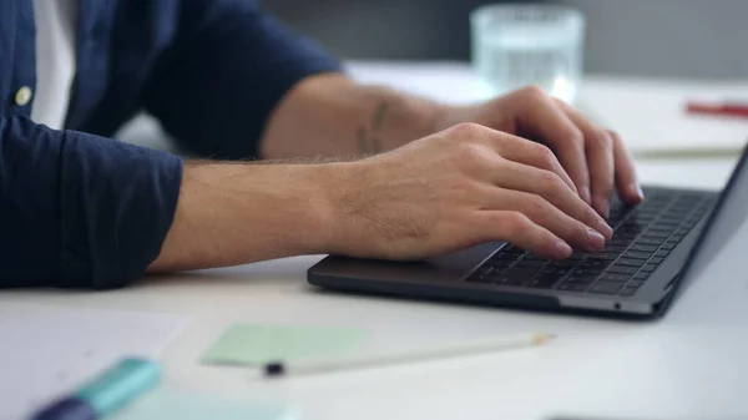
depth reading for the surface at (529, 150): 103.8 centimetres
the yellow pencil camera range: 90.4 centimetres
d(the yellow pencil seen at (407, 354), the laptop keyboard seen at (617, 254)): 18.5 centimetres
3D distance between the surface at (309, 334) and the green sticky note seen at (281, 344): 2.0 centimetres
